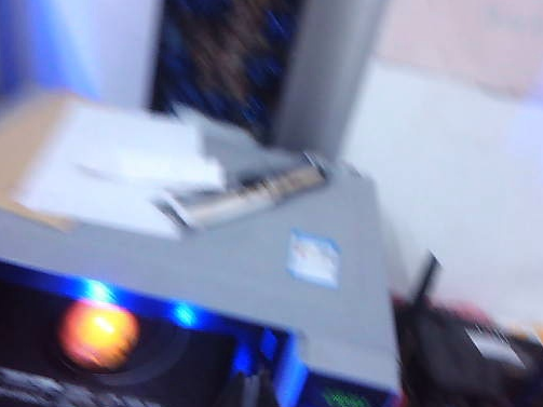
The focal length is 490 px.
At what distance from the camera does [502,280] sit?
841mm

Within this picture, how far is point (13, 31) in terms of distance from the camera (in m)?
0.861

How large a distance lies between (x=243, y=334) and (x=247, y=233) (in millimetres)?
103

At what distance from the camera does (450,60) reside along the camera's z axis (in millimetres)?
657

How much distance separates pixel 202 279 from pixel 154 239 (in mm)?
61

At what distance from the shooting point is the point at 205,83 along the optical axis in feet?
2.533

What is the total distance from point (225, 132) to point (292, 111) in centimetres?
19.3

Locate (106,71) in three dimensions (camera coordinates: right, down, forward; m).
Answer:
(-0.307, -0.245, 0.926)

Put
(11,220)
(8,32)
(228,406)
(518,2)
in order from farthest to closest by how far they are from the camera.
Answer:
(8,32), (518,2), (11,220), (228,406)

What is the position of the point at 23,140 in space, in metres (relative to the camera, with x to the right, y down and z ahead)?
(-0.253, -0.064, 0.516)

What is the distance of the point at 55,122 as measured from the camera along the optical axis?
0.556 meters

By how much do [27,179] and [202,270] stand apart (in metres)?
0.189

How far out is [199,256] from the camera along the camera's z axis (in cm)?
44.2

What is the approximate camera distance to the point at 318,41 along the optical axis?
2.782 ft

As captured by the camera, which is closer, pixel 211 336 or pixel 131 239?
pixel 131 239

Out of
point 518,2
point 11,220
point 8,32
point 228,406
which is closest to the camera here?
point 228,406

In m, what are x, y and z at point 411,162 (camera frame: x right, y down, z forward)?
(0.217, -0.063, 0.748)

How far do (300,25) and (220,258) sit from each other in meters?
0.446

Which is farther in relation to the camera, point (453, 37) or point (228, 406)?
point (453, 37)

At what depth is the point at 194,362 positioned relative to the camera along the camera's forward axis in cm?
59.7

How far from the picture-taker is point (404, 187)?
773mm

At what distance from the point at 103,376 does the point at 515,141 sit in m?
0.629

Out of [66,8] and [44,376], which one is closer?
[44,376]
